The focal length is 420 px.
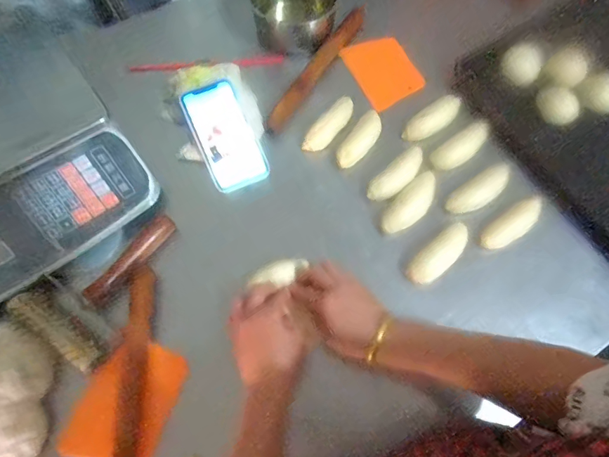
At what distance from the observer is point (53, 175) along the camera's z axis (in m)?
0.51

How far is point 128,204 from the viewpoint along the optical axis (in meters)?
0.54

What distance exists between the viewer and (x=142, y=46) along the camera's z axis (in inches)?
59.12

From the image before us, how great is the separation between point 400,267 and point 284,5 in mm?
469

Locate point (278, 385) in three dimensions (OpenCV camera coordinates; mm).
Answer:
(-24, 151, 407)

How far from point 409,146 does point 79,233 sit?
44.0 centimetres

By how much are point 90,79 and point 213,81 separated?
3.289 ft

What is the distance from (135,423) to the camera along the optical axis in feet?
1.51

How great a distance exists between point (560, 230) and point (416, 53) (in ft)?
3.26

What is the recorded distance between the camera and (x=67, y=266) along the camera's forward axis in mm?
519

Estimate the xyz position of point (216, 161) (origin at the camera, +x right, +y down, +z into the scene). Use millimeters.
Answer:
(-118, -91, 583)

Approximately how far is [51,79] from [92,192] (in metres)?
1.05

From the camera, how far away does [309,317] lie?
45.4 cm

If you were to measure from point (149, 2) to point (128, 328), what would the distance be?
132.9cm

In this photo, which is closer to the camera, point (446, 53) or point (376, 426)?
point (376, 426)

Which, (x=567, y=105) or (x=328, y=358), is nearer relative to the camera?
(x=328, y=358)

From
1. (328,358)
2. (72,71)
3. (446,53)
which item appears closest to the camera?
(328,358)

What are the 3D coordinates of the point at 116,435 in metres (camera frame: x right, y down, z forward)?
(-0.192, 0.213, 0.450)

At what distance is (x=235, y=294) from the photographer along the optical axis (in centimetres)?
50.5

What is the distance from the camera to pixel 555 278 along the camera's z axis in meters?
0.53

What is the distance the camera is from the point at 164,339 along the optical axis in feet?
1.64

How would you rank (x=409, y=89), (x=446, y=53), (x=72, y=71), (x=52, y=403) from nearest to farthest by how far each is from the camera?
(x=52, y=403), (x=409, y=89), (x=446, y=53), (x=72, y=71)

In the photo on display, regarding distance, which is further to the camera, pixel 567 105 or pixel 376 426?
pixel 567 105
